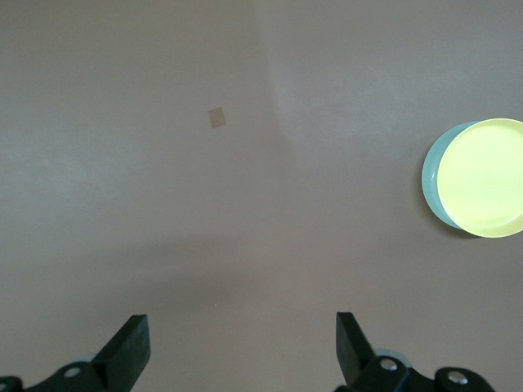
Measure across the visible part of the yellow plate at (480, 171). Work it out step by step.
Physical size ≈ 18.2 cm
Edges: (480, 122), (480, 235)
Apparent size = 235 − 122 = 113 px
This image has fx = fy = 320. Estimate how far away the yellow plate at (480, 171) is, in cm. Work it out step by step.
Depth = focal length × physical size ÷ apparent size = 320 × 18.2 ÷ 113 = 51.5 cm
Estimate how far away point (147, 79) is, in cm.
51.6
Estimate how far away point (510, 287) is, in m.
0.539
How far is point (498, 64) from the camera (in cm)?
50.6
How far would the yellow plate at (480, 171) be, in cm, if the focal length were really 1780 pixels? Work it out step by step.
Depth = focal length × physical size ÷ apparent size = 1780 × 18.2 ÷ 113 = 286.7 cm
